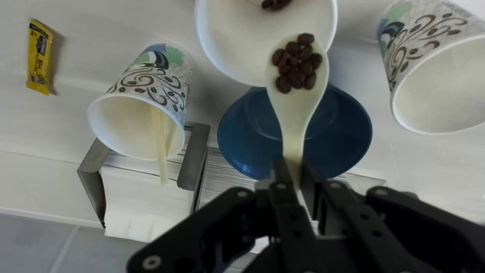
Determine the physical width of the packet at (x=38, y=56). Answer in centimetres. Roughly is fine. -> 3
